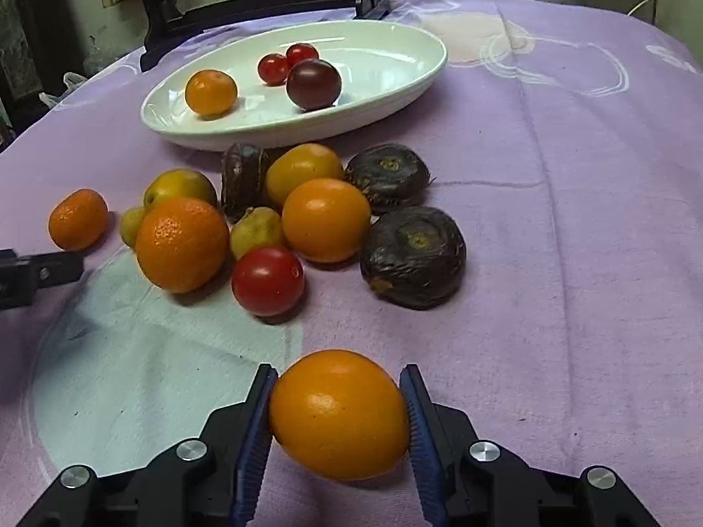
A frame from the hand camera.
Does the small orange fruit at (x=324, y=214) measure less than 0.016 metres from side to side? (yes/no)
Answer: No
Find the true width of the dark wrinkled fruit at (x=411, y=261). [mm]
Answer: Approximately 41 millimetres.
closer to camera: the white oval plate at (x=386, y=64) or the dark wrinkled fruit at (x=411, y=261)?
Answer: The dark wrinkled fruit is the nearer one.
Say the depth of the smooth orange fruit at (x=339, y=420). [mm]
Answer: Somewhere near 93 millimetres.
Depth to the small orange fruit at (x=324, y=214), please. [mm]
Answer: Maybe 168 millimetres.
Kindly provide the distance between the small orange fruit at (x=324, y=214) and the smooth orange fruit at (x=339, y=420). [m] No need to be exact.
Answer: Just about 0.10 metres.
